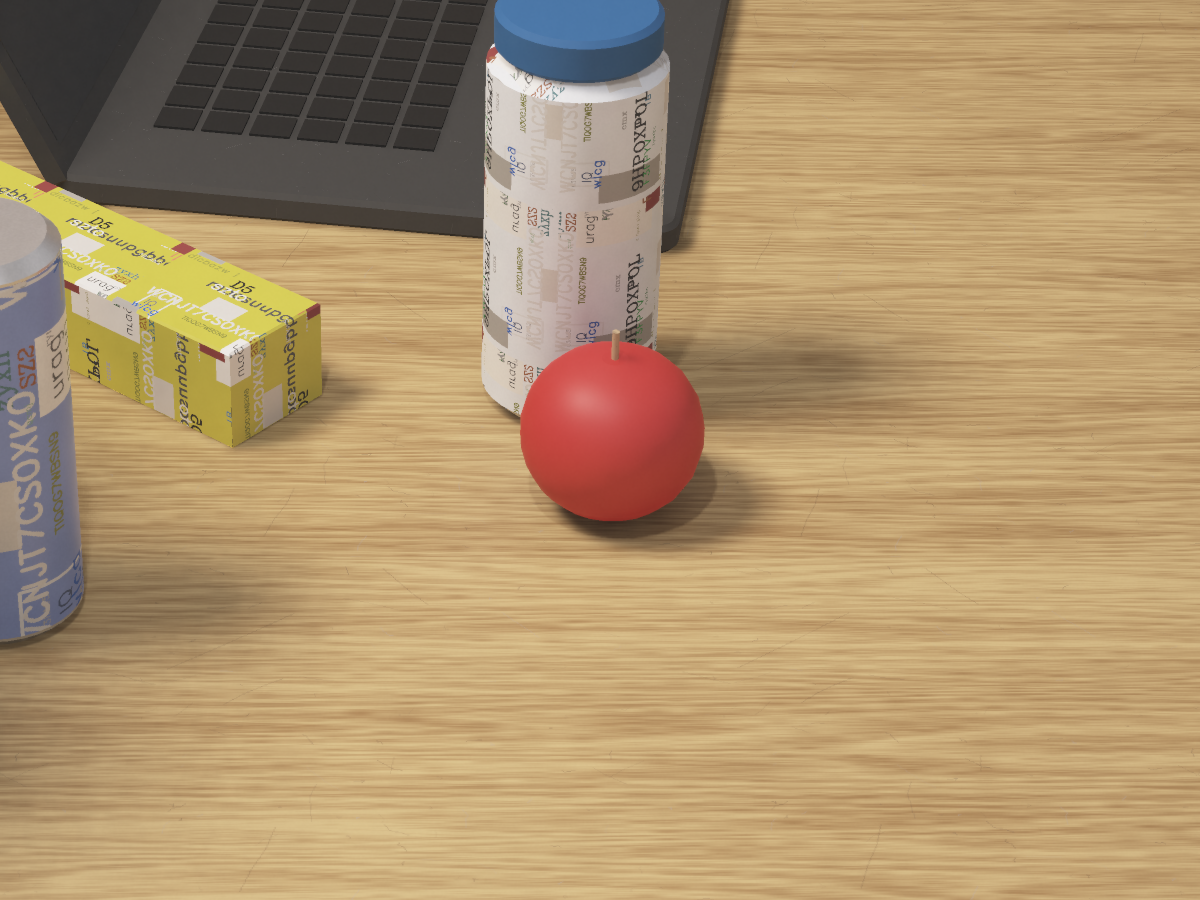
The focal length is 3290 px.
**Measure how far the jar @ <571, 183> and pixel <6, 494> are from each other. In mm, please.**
Around 216 mm, point to point.

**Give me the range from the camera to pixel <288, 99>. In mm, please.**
1308 mm.

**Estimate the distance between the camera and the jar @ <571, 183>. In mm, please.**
The camera is 1077 mm from the jar @ <571, 183>.

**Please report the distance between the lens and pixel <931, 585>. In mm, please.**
Looks like 1064 mm.

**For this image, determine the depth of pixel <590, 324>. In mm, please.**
Pixel <590, 324> sits about 1107 mm away.

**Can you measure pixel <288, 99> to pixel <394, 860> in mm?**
It comes to 453 mm.

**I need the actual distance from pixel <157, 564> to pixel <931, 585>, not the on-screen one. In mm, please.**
Estimated: 250 mm.

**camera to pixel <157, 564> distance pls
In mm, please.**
Close to 1060 mm.

